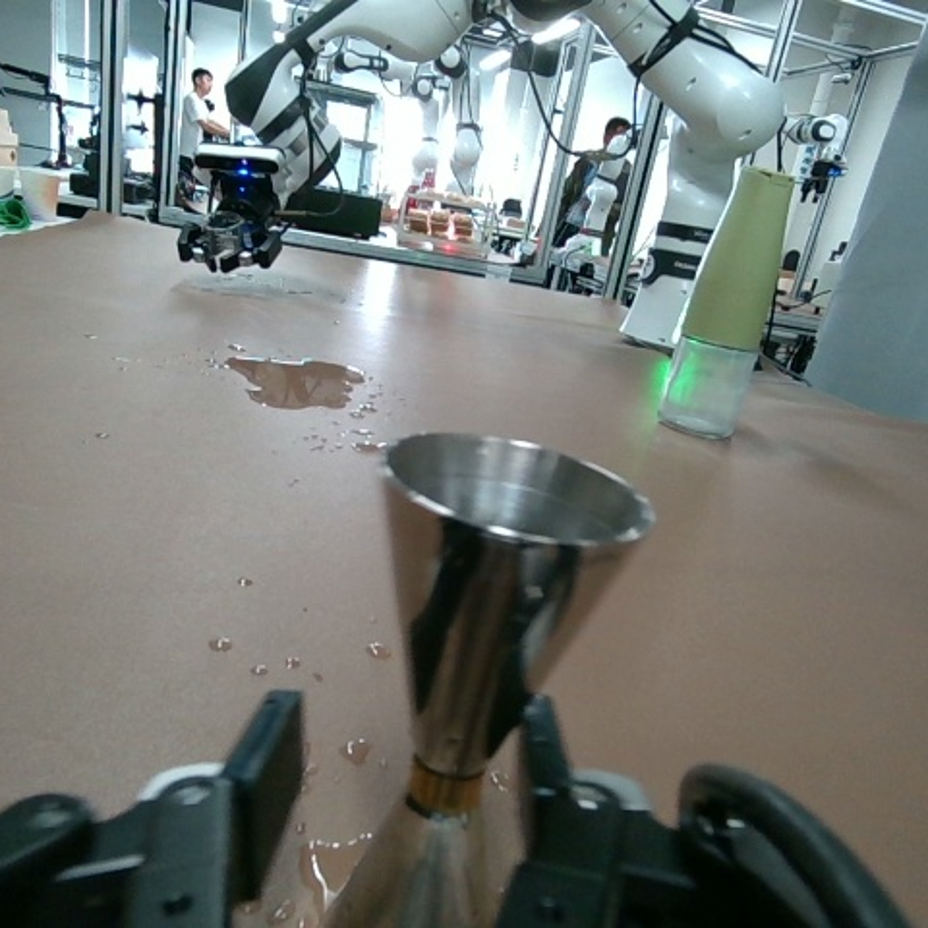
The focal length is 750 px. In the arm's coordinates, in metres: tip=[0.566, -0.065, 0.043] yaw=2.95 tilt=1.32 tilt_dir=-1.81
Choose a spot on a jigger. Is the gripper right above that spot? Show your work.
Jigger: at (490, 551)
Where the gripper would land: (407, 755)
Offset right in the image ≈ 0.006 m
Offset up in the image ≈ -0.031 m (measured parallel to the ground, though from here the point appears above the landing spot)
Image right, in the arm's axes = (cos(yaw), sin(yaw)) = (cos(2.95), sin(2.95)) = (-0.982, 0.190)
Image up, in the arm's axes = (-sin(yaw), cos(yaw)) = (-0.190, -0.982)
Move = offset right × image right + offset up × image up = 0.006 × (-0.982, 0.190) + (-0.031) × (-0.190, -0.982) = (0.000, 0.032) m
New position = tip + move = (0.566, -0.065) + (0.000, 0.032) = (0.566, -0.033) m
Length of the move = √(0.000² + 0.032²) = 0.032 m
Lined up (within 0.02 m)? 0.032 ≥ 0.02, so no
